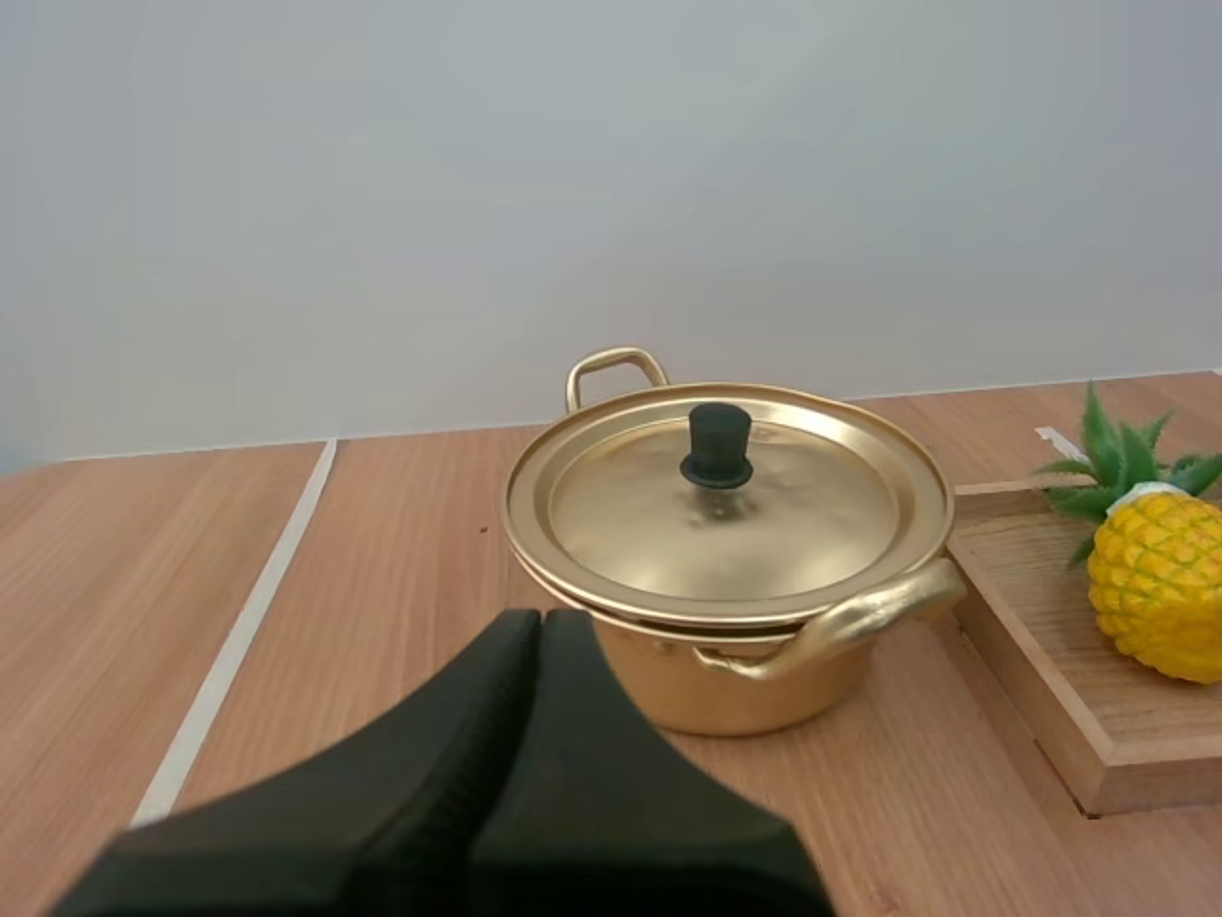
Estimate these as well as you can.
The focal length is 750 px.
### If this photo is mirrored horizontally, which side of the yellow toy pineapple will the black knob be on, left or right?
right

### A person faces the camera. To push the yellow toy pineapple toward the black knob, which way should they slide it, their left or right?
right

